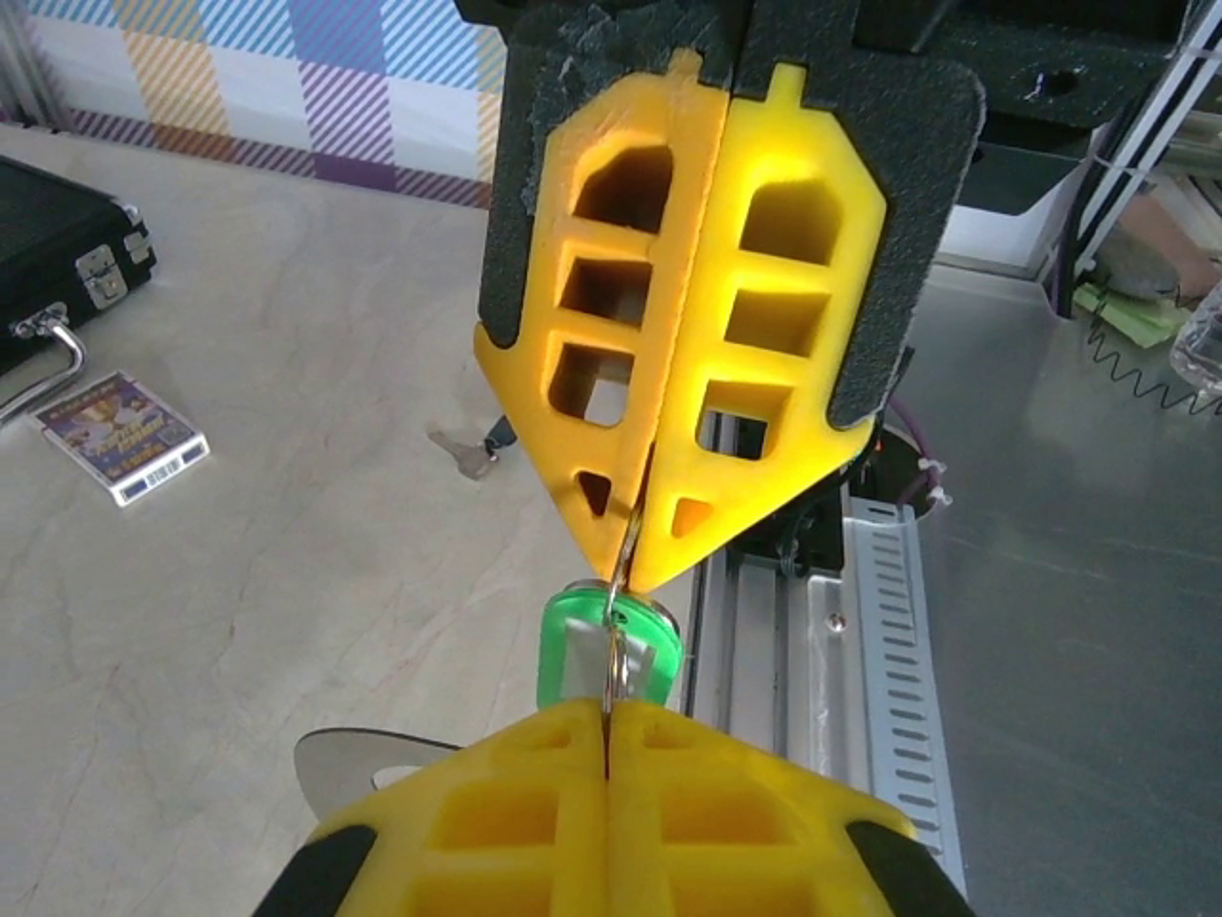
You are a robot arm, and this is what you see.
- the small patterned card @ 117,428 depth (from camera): 44.8 cm
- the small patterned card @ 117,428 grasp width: 6.0 cm
